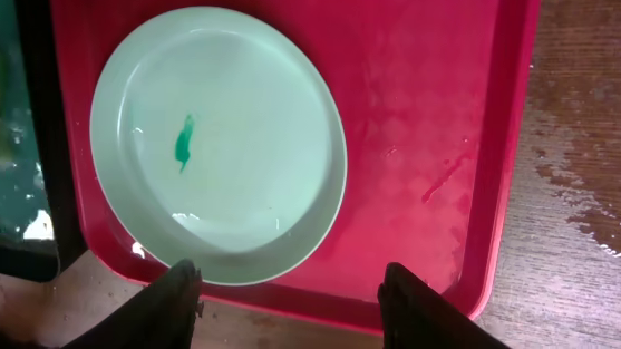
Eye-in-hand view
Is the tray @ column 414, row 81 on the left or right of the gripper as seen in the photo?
Right.
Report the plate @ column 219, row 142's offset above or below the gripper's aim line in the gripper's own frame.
0.032m down.
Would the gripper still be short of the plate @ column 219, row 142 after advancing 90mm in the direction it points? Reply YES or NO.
YES.
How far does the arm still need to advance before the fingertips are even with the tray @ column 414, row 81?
0.138m.
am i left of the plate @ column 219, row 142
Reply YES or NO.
NO.
